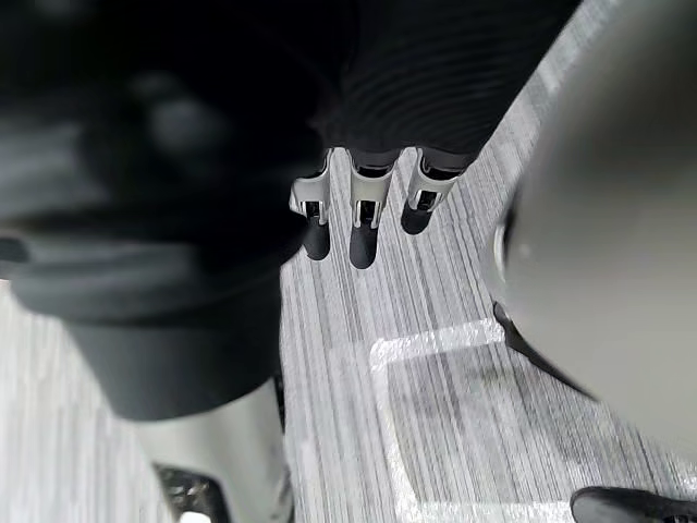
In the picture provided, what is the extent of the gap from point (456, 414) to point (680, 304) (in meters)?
0.52

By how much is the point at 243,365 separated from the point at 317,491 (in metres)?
0.68

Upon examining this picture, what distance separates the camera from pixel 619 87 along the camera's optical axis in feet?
0.21

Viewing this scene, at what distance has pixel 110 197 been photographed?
0.145 feet

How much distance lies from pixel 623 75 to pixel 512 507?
1.903ft

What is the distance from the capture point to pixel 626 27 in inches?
2.52

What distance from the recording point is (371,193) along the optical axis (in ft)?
0.44

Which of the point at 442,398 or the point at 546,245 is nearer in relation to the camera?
the point at 546,245

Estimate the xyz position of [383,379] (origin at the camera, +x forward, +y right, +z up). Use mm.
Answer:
(587, 81, -188)

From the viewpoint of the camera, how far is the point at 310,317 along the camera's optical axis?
686mm

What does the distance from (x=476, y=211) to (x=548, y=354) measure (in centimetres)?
46.8

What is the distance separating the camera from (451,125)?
78 mm

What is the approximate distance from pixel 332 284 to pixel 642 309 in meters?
0.61

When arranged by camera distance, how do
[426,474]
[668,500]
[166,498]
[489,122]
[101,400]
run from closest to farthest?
[166,498]
[489,122]
[668,500]
[426,474]
[101,400]

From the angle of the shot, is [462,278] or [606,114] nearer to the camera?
[606,114]

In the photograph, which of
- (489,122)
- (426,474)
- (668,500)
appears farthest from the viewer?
(426,474)

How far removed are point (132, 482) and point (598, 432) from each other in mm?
1043

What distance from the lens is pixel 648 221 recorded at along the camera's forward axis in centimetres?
6.1

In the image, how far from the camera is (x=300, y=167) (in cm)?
5.8

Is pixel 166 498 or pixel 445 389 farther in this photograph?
pixel 445 389

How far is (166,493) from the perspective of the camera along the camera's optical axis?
5.6 centimetres

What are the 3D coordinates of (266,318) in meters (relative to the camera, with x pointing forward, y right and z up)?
(0.066, -0.015, -0.009)

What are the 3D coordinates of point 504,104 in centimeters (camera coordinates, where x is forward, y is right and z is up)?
(7.5, 3.8, 3.9)
